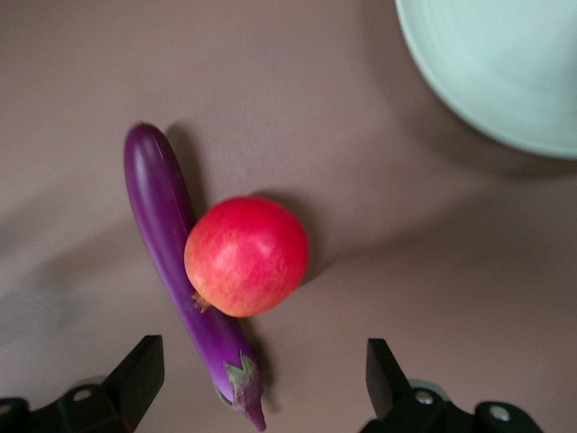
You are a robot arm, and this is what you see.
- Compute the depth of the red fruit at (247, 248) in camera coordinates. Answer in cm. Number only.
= 20.2
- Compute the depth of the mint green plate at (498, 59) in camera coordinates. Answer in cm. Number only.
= 21.1
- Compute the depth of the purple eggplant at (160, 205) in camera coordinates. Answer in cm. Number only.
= 23.3
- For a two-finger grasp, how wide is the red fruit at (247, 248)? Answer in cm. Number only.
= 7.6
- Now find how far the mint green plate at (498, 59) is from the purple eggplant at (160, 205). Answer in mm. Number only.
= 232
